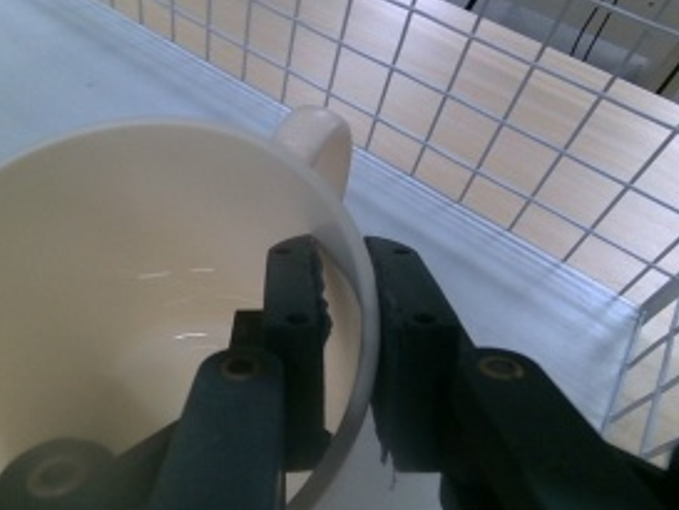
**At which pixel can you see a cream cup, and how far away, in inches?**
100,324, 6.6 inches

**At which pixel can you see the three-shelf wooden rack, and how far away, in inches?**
I can't tell, because I don't see any three-shelf wooden rack.

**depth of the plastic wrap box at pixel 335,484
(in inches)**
I don't see any plastic wrap box in this image.

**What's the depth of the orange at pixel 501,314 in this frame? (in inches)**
The camera can't see the orange from here.

